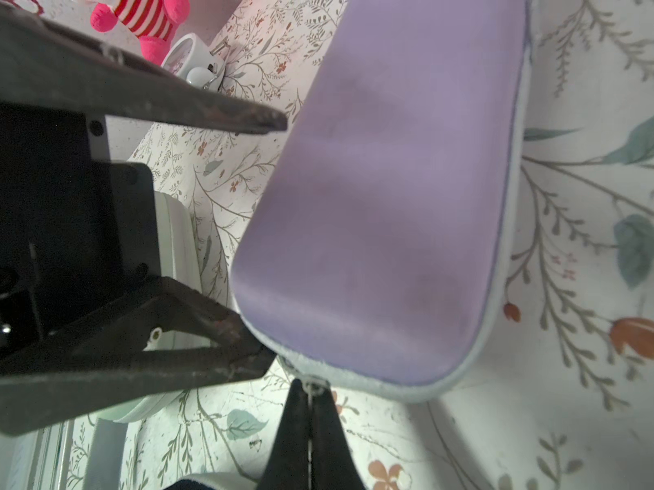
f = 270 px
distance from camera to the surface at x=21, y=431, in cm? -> The surface at x=21, y=431 is at a depth of 7.5 cm.
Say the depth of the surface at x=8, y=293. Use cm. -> In this image, the depth of the surface at x=8, y=293 is roughly 7.2 cm.
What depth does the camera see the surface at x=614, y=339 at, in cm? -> Measured from the camera, the surface at x=614, y=339 is 9.2 cm away.
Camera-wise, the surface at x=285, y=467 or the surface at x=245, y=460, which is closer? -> When the surface at x=285, y=467 and the surface at x=245, y=460 are compared by distance to the camera, the closer is the surface at x=285, y=467.
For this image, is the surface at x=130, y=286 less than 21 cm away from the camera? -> Yes
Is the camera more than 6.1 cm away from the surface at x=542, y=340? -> Yes
